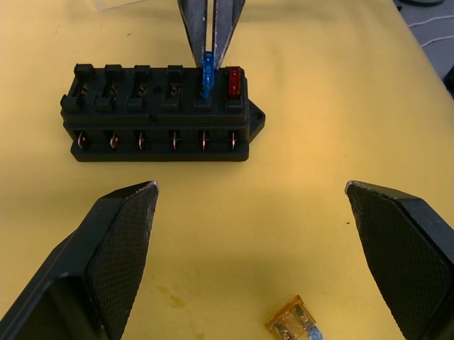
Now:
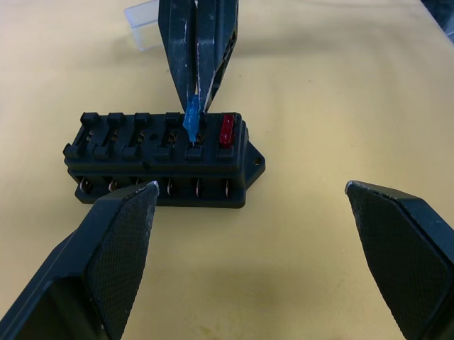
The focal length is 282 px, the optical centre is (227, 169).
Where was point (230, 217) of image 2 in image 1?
[234, 170]
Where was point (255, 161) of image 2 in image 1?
[256, 116]
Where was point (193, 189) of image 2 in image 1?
[199, 143]
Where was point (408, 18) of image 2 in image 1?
out of view
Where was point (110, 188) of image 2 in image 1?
[111, 143]
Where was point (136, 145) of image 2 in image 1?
[140, 97]
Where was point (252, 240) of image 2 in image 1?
[256, 191]
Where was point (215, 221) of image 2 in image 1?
[219, 174]
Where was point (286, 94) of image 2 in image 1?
[283, 56]
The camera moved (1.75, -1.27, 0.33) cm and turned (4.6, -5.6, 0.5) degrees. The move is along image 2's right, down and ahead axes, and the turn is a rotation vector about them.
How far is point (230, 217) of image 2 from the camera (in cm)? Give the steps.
Match in image 1: (234, 170)
Lens distortion: small
With the camera's turn undone = (234, 170) rotated by (-4.6, 5.6, -0.5) degrees = (262, 193)
Parallax in x = 262 - 230 = 32 px
Pixels from centre = 262 - 227 = 35 px
Depth = (focal length * move right - pixels from centre * move ahead) / parallax = (282 * 1.75 - 35 * 0.33) / 32 = (493.5 - 11.55) / 32 = 481.95 / 32 = 15.1 cm
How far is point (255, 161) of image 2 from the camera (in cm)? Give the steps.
Match in image 1: (256, 116)
Lens distortion: small
With the camera's turn undone = (256, 116) rotated by (-4.6, 5.6, -0.5) degrees = (283, 138)
Parallax in x = 283 - 255 = 28 px
Pixels from centre = 283 - 227 = 56 px
Depth = (focal length * move right - pixels from centre * move ahead) / parallax = (282 * 1.75 - 56 * 0.33) / 28 = (493.5 - 18.48) / 28 = 475.02 / 28 = 17.0 cm
